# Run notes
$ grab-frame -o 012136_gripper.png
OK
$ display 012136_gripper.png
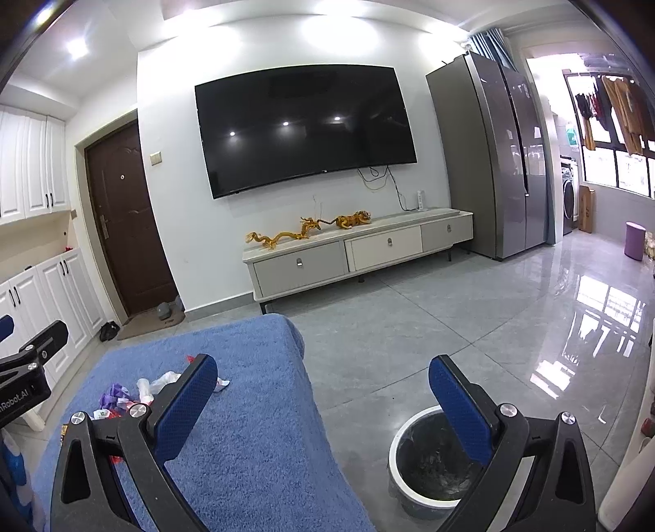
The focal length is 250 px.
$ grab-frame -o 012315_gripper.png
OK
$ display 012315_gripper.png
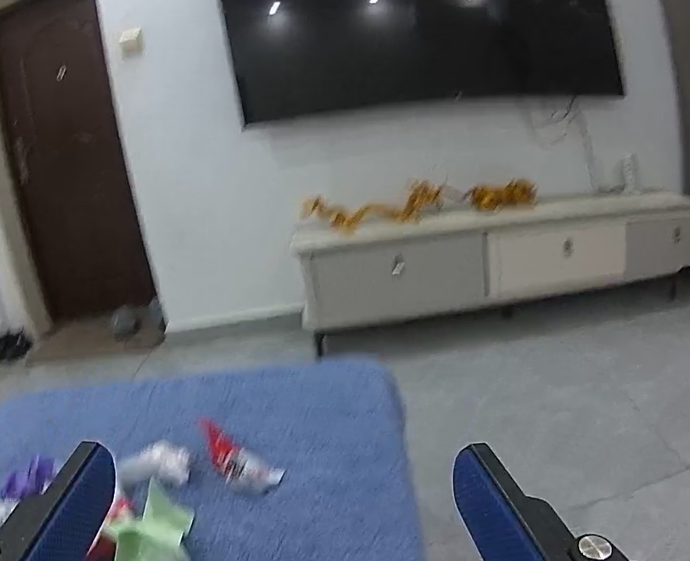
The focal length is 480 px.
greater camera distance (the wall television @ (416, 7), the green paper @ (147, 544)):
wall television
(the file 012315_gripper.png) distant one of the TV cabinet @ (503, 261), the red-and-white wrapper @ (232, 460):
TV cabinet
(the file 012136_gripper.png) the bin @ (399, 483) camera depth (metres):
0.32
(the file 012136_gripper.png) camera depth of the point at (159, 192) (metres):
1.41
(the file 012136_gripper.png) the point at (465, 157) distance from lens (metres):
1.64
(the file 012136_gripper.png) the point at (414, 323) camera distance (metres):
1.23
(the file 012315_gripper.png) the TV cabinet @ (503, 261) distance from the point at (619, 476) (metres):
0.86
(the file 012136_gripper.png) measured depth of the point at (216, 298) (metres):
1.77
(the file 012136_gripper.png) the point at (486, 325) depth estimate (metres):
1.06
